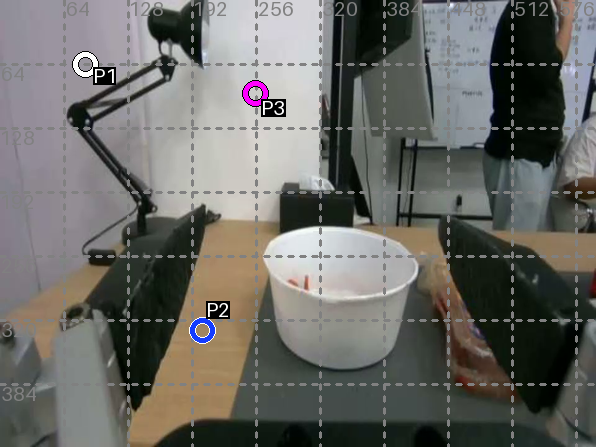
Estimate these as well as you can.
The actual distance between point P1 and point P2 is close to 30.4 inches.
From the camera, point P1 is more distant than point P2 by 15.1 inches.
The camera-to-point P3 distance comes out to 34.9 inches.
